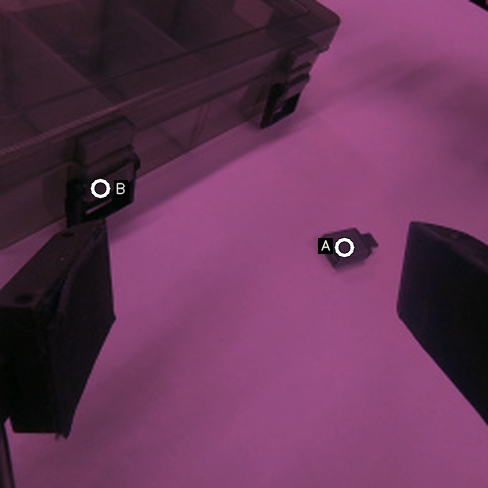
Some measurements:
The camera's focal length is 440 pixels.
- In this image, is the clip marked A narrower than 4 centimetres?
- Yes.
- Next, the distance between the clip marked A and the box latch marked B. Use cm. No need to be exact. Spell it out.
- Ten centimetres.
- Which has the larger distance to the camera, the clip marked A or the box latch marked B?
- The clip.
